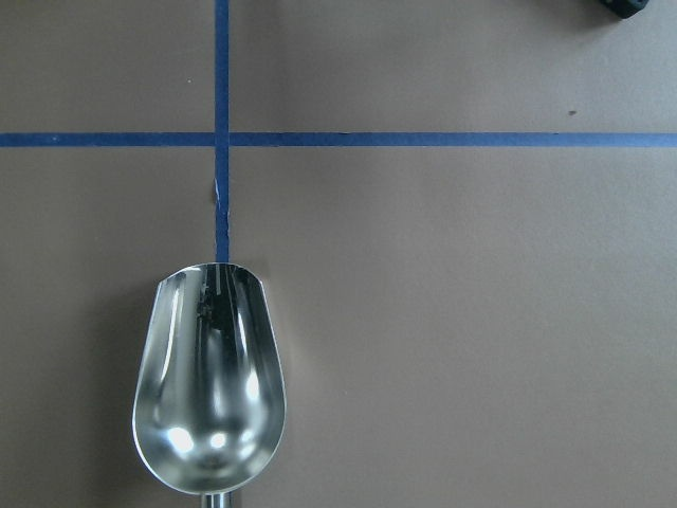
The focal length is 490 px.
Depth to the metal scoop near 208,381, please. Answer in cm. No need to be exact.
Approx. 33 centimeters.
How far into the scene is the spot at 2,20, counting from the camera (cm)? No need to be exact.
Approx. 35 centimeters.
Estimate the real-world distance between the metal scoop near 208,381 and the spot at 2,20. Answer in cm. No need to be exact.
Approx. 30 centimeters.
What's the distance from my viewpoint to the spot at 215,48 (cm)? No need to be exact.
Approx. 35 centimeters.
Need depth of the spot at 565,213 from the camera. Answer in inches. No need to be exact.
Approx. 14 inches.
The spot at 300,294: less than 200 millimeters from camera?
No.
